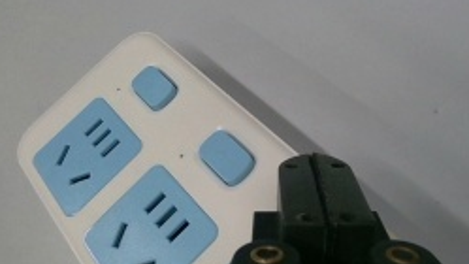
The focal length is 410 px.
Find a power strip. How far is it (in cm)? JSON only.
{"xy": [151, 159], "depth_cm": 13.1}
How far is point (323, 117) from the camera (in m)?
0.153
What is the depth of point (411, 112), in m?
0.143
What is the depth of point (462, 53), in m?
0.146
